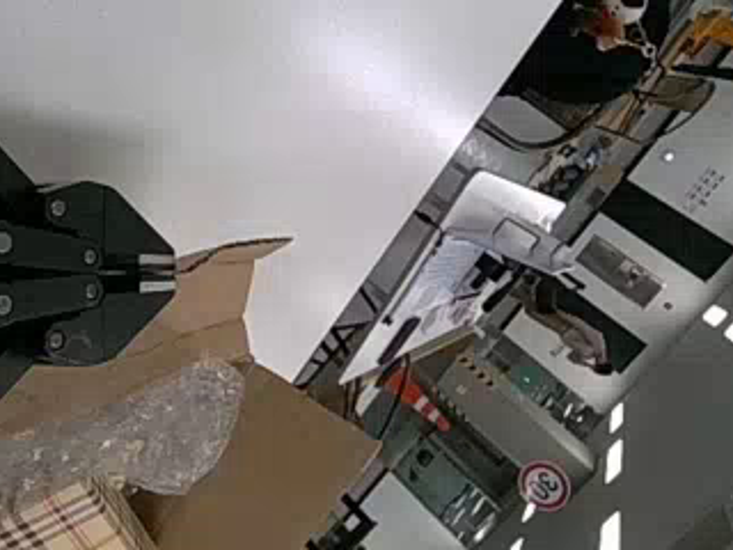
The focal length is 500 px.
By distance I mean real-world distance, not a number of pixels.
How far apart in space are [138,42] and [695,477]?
542.7 cm

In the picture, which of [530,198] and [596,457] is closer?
[530,198]

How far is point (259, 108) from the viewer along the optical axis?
0.312 metres

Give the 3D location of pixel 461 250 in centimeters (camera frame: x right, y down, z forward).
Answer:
(23.0, -5.8, 119.7)

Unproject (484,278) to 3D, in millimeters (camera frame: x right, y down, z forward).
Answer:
(322, 9, 1351)

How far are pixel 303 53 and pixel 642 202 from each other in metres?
9.650

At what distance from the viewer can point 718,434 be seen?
4532 mm

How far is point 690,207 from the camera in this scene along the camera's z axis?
8172 millimetres

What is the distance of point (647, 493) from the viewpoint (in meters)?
4.951

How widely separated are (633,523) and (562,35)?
5.192 meters

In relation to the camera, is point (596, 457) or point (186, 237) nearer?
point (186, 237)

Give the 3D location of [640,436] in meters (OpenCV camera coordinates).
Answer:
(3.612, 2.135, 6.449)

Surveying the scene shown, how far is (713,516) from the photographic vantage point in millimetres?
3518

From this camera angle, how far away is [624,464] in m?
6.174

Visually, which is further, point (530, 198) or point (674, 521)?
point (674, 521)

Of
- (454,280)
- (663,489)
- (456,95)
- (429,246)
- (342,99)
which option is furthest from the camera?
(663,489)

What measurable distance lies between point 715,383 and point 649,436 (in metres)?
1.106

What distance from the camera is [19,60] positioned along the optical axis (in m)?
0.205

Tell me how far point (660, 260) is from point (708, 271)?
2.396 ft

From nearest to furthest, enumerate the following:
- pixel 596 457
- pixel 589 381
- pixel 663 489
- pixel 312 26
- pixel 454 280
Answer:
1. pixel 312 26
2. pixel 454 280
3. pixel 663 489
4. pixel 596 457
5. pixel 589 381

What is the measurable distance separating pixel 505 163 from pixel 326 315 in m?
3.567

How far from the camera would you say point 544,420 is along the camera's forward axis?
25.054ft

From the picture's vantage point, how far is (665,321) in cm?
849.9
